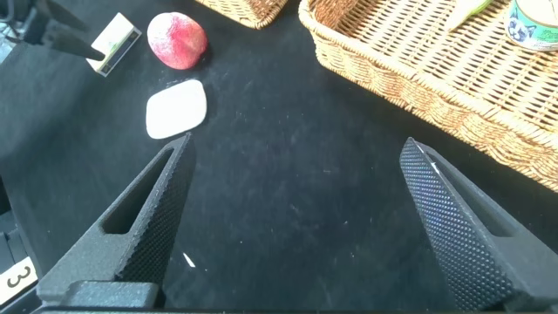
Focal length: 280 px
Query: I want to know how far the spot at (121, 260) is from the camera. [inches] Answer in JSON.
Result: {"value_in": 2.8}
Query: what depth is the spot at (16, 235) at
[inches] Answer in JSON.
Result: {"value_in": 19.3}
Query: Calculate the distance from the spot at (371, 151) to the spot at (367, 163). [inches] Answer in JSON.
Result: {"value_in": 0.5}
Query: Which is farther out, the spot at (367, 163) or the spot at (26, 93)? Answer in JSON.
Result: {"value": "spot at (26, 93)"}
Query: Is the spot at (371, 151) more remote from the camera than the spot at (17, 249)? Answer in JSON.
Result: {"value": false}
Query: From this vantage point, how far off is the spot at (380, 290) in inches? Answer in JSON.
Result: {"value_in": 9.4}
